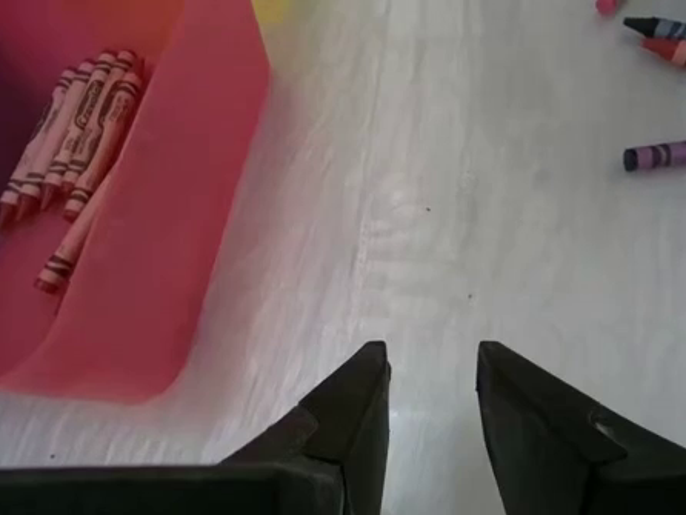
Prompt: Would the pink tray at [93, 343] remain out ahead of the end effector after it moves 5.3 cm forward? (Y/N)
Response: N.

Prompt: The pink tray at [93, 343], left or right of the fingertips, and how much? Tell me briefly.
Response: Something like 9.0 cm left.

